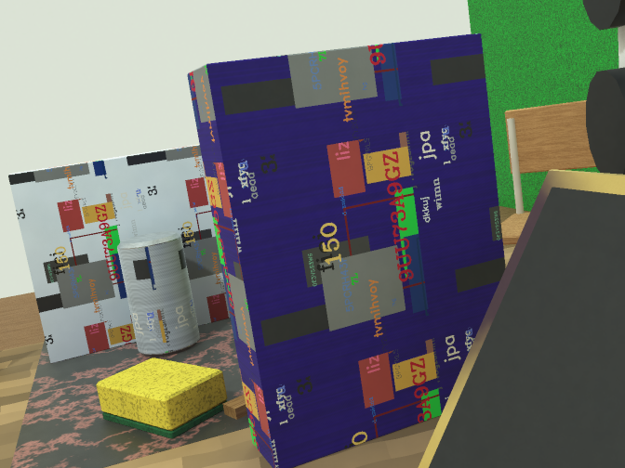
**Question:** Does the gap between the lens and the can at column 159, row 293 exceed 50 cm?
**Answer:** Yes

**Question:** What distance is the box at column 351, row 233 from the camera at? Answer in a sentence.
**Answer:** The range from the camera to the box at column 351, row 233 is 45.4 cm.

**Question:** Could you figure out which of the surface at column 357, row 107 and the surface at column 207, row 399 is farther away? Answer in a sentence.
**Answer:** Of the surface at column 357, row 107 and the surface at column 207, row 399, the camera is farther from the surface at column 207, row 399.

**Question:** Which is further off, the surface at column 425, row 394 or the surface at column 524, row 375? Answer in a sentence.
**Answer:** Of the two, the surface at column 425, row 394 and the surface at column 524, row 375, the farther is the surface at column 425, row 394.

